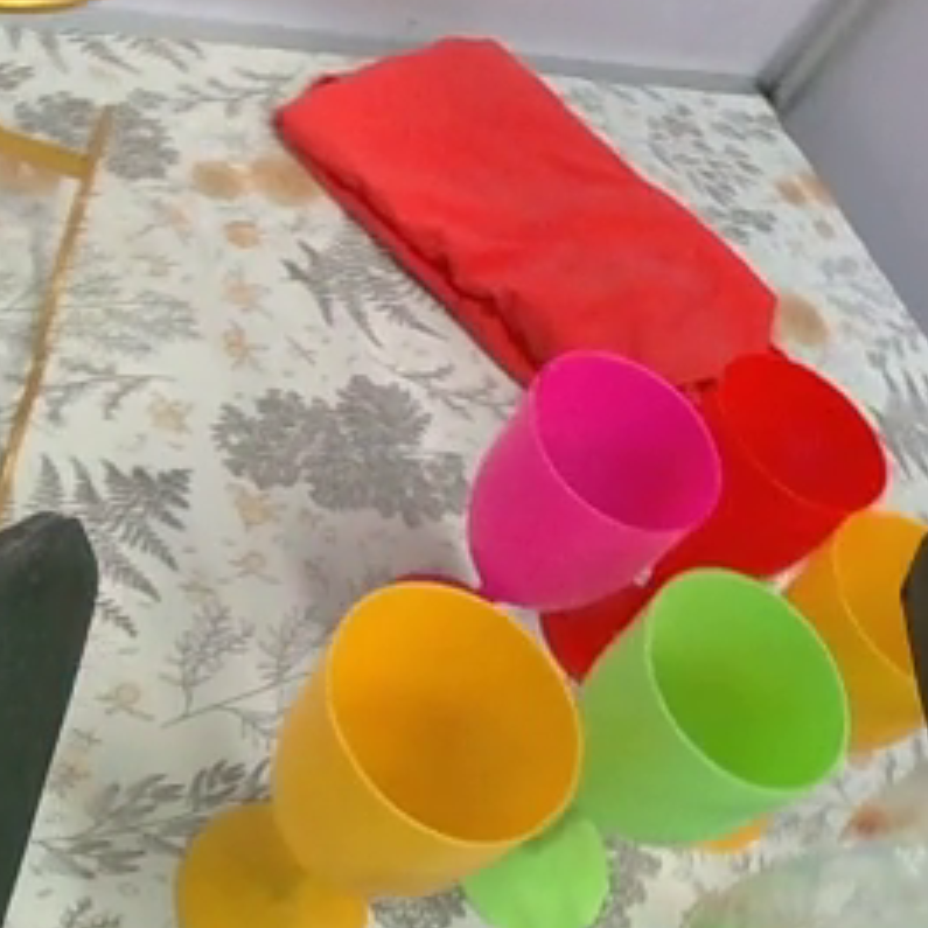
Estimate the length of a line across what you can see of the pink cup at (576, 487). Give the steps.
Actual size: about 7.3 cm
Edges: (511, 422), (652, 563)
Size in the image = sqrt((652 - 511)^2 + (563 - 422)^2) = 199 px
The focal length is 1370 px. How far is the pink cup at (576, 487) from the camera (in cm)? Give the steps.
Distance = focal length * actual size / size in the image = 1370 * 7.3 / 199 = 50.3 cm
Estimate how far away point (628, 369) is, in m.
0.54
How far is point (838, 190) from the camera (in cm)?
111.4
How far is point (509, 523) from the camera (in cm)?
51.1
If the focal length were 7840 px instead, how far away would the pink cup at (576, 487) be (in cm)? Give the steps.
Distance = focal length * actual size / size in the image = 7840 * 7.3 / 199 = 287.6 cm
